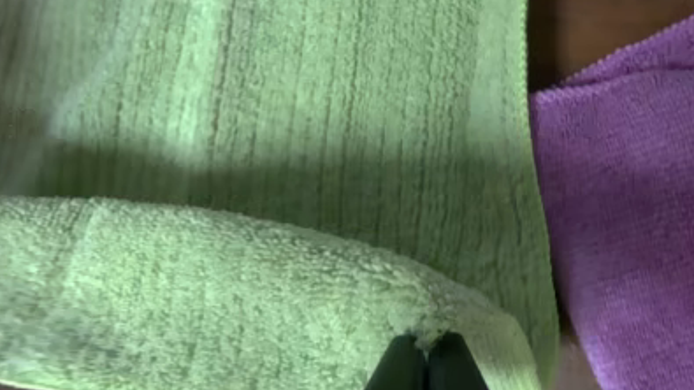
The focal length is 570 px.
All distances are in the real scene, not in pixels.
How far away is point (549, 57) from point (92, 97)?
0.183 metres

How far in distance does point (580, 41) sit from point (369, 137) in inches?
3.00

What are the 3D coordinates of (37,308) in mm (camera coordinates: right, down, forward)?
(-99, 36, 200)

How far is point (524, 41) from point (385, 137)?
5.5 cm

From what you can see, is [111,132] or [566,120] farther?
[111,132]

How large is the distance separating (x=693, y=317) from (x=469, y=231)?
0.218ft

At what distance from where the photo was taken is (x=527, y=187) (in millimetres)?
166

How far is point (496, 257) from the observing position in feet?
0.552

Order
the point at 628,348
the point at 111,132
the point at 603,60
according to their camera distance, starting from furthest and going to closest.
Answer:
the point at 111,132 → the point at 603,60 → the point at 628,348

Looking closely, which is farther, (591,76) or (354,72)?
(354,72)

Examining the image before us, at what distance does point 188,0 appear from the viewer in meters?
0.238

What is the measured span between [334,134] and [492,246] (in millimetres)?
68

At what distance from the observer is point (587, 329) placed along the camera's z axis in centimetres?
15.0

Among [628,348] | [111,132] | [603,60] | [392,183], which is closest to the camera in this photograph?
[628,348]

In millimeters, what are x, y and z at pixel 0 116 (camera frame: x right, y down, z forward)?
(-154, -36, 277)

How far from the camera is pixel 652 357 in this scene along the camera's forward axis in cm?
14.2

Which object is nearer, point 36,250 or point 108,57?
point 36,250

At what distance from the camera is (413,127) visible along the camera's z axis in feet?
0.621

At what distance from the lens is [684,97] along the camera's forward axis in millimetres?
144

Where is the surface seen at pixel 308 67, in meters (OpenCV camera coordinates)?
(-0.013, -0.046, 0.209)

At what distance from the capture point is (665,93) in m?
0.146

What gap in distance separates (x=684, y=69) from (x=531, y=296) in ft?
0.265

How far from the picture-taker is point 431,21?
19.3cm
